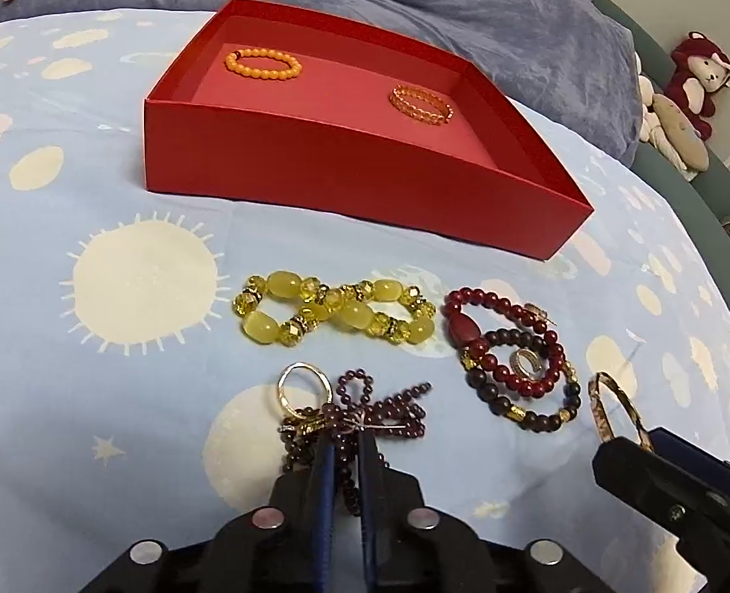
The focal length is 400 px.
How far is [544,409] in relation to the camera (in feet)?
0.56

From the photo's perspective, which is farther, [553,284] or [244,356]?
[553,284]

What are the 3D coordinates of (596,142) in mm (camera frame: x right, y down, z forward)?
(699, -481, 1002)

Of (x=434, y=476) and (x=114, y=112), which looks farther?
(x=114, y=112)

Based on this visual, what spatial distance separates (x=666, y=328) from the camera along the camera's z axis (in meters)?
0.28

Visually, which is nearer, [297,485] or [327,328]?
[297,485]

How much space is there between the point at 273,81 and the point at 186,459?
0.27m

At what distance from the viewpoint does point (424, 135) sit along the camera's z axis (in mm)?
294

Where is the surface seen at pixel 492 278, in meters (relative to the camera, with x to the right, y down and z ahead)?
(0.071, -0.011, 0.214)

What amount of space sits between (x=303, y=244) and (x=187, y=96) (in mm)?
133

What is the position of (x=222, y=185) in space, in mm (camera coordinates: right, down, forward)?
(-65, -52, 172)

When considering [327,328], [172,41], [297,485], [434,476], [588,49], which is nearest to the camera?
[297,485]

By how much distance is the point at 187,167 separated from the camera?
6.27 inches

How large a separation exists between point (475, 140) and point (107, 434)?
341 millimetres

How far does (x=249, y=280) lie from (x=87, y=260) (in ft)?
0.23

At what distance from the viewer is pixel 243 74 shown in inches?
10.41

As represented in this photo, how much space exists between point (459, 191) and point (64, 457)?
20.0 cm

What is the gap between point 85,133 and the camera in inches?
6.95

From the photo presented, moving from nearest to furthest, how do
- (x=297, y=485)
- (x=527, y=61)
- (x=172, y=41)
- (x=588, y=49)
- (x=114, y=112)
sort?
1. (x=297, y=485)
2. (x=114, y=112)
3. (x=172, y=41)
4. (x=527, y=61)
5. (x=588, y=49)

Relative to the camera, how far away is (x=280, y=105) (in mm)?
252

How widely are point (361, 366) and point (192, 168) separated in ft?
0.37

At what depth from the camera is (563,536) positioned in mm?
133

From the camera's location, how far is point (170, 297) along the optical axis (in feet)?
0.45
